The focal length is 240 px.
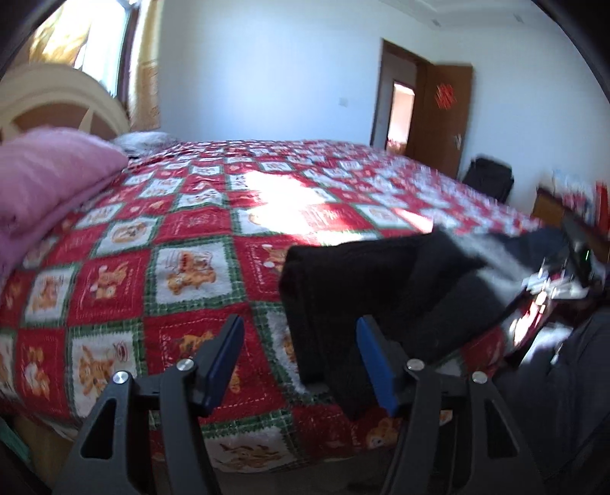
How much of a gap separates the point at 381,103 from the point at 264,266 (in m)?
4.860

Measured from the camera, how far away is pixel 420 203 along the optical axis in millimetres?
492

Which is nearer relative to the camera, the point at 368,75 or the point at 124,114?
the point at 124,114

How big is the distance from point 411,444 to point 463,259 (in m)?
0.275

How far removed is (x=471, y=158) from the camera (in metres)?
1.972

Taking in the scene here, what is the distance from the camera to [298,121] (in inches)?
84.73

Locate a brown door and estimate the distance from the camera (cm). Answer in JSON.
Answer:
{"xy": [442, 114], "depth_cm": 208.0}

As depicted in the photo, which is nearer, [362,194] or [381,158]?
[362,194]

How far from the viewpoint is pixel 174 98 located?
160.5 cm

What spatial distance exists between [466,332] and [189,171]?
63.1cm

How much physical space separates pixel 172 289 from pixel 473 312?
31.0cm

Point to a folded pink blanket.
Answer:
(45, 179)

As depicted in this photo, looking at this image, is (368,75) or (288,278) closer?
(288,278)

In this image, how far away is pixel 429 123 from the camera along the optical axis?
232.4 centimetres

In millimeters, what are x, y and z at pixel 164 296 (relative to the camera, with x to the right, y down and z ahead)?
(-118, 32, 181)

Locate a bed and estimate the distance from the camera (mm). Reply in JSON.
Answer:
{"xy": [190, 274], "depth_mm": 202}

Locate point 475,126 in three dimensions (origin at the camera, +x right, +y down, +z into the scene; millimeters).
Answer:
(2053, -1540, 1765)

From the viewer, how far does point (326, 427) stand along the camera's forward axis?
0.442 ft

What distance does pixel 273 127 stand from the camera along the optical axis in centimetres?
212.2

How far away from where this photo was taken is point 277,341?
17.1cm
